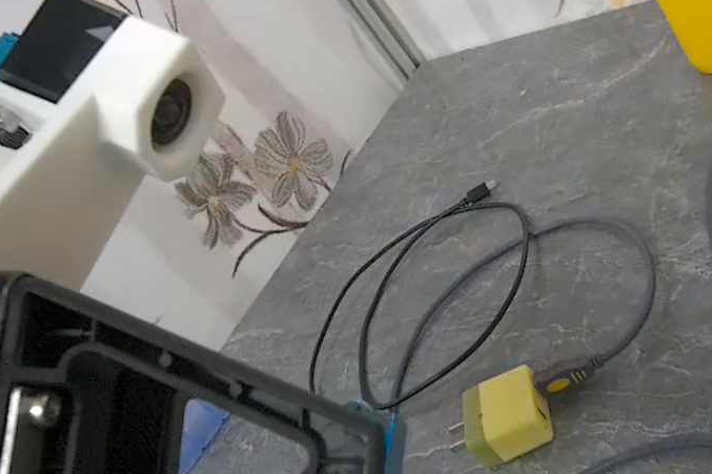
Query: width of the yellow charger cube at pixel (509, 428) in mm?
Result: 48
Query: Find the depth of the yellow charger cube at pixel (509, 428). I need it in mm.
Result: 392
